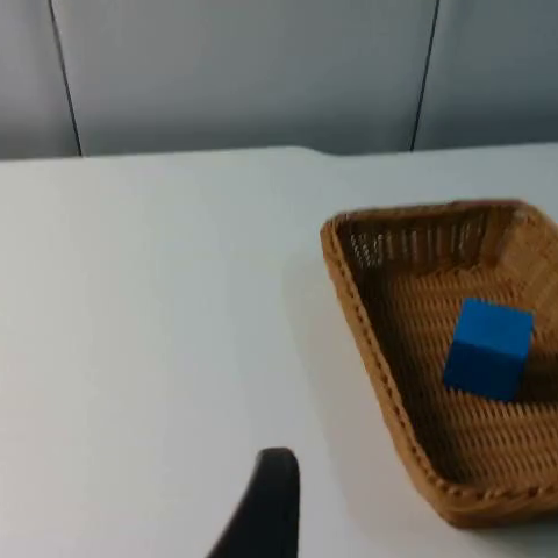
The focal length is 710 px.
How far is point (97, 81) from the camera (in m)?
0.828
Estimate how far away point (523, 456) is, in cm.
50.1
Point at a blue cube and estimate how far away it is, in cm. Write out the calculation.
Position in the image: (488, 353)
Endpoints: (477, 393), (501, 306)
Size in pixels = sqrt((501 - 477)**2 + (393 - 306)**2) = 90 px
True size ~ 6.8 cm
Distance = focal length * true size / size in pixels = 710 * 6.8 / 90 = 53.6 cm
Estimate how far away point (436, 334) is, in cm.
59.2
